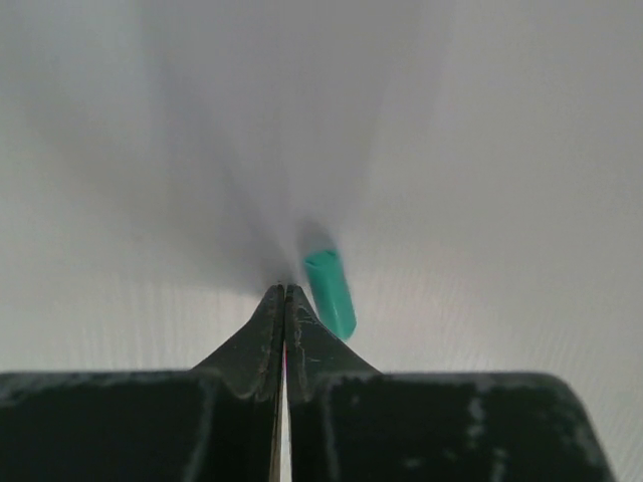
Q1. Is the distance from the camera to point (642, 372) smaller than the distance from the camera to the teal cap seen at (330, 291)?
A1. No

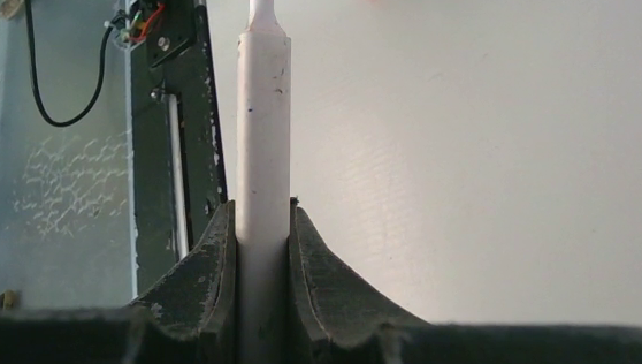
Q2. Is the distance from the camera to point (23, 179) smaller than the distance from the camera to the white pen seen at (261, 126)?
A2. No

